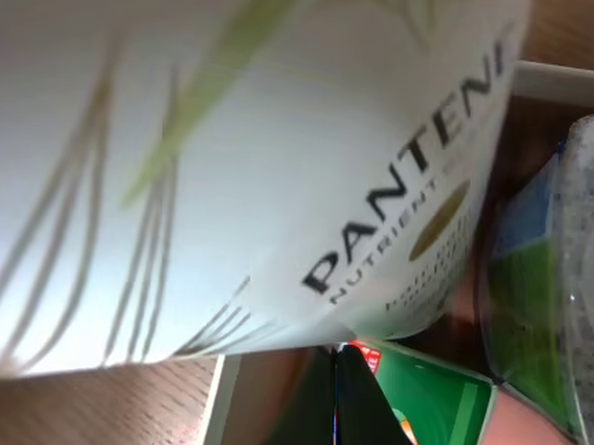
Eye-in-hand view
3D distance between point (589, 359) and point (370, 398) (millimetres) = 38
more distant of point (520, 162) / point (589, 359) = point (520, 162)
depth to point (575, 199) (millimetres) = 77
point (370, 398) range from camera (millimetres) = 69
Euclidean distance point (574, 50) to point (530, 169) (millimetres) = 64
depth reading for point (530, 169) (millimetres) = 169
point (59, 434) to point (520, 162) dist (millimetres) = 225
